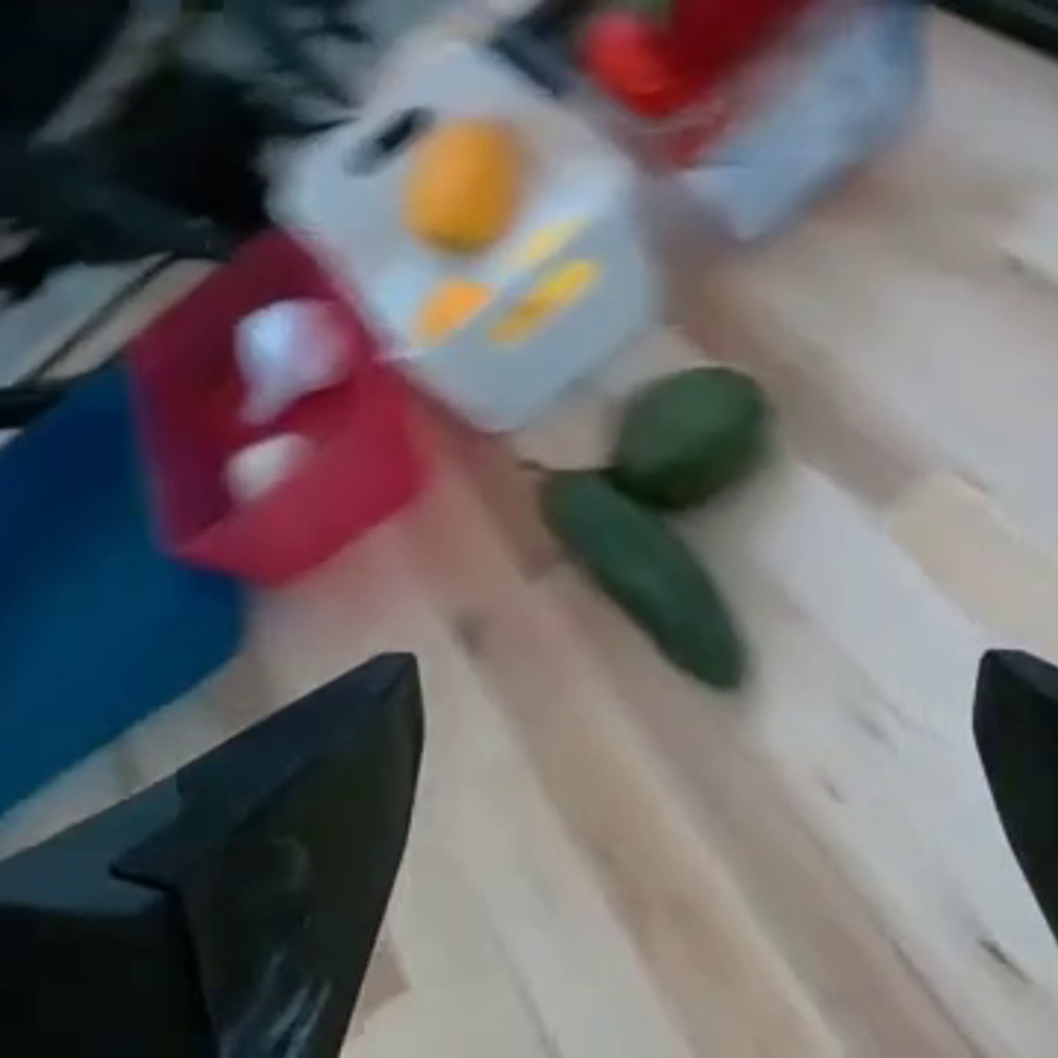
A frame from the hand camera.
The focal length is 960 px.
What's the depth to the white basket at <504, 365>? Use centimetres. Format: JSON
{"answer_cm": 45.5}
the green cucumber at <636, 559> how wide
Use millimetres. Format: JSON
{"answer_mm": 37}
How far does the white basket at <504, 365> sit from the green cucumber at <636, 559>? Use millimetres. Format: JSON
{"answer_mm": 124}
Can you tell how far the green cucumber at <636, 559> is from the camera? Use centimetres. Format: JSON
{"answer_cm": 39.6}
